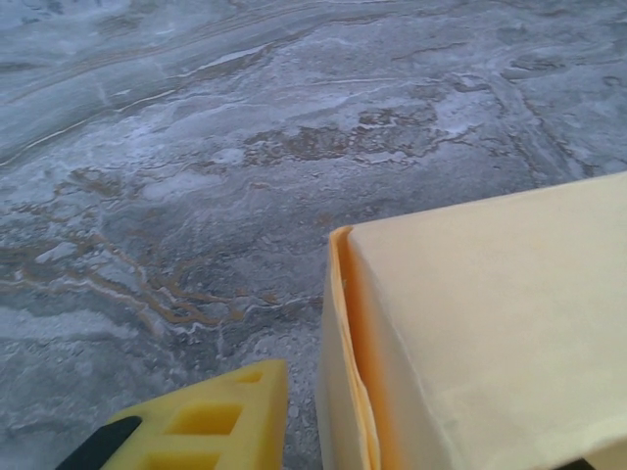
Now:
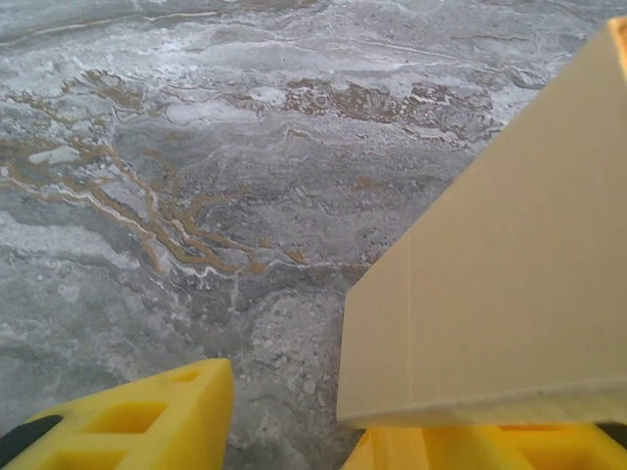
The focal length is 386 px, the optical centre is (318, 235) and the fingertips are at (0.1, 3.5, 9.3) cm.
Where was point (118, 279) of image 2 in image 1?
[122, 349]
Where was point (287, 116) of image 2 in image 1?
[247, 171]
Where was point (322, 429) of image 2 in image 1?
[308, 446]
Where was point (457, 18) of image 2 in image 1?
[395, 38]
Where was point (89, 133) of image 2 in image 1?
[81, 226]
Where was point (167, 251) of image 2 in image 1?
[159, 316]
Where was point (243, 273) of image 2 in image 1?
[225, 323]
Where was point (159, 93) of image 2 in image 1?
[134, 177]
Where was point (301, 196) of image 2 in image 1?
[267, 243]
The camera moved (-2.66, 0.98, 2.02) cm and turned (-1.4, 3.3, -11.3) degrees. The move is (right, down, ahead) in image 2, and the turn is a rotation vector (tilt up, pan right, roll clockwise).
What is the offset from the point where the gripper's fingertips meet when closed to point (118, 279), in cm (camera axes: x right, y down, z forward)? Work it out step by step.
Match in image 1: (122, 349)
Lens distortion: small
Corrected for the turn = (122, 349) rotated by (1.4, -3.3, 11.3) degrees = (76, 299)
Shift in x = 76 − 118 = -42 px
Pixels from centre = 76 − 318 = -242 px
Depth = (focal length × move right − pixels from centre × move ahead) / shift = (386 × (-2.66) − (-242) × 2.02) / (-42) = (-1026.76 − (-488.84)) / (-42) = -537.92 / (-42) = 12.8 cm
Right of the camera = (x − centre x) × depth / focal length = (118 − 318) × 12.8 / 386 = -6.6 cm
Down from the camera = (y − centre y) × depth / focal length = (279 − 235) × 12.8 / 386 = 1.5 cm
From the fingertips = (right, down, depth) − fingertips = (-6.6, 1.5, 12.8) − (0.1, 3.5, 9.3) = (-6.7, -2.0, 3.5) cm
If I closed now, would that point be between the fingertips? no
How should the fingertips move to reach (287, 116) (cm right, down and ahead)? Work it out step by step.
Match in image 1: (247, 171)
Lens distortion: small
Corrected for the turn = (247, 171) rotated by (1.4, -3.3, 11.3) degrees = (239, 145)
Shift in x = 239 − 287 = -48 px
Pixels from centre = 239 − 318 = -79 px
Depth = (focal length × move right − pixels from centre × move ahead) / shift = (386 × (-2.66) − (-79) × 2.02) / (-48) = (-1026.76 − (-159.58)) / (-48) = -867.18 / (-48) = 18.1 cm
Right of the camera = (x − centre x) × depth / focal length = (287 − 318) × 18.1 / 386 = -1.5 cm
Down from the camera = (y − centre y) × depth / focal length = (116 − 235) × 18.1 / 386 = -5.6 cm
From the fingertips = (right, down, depth) − fingertips = (-1.5, -5.6, 18.1) − (0.1, 3.5, 9.3) = (-1.6, -9.1, 8.8) cm
If I closed now, would that point be between the fingertips? no
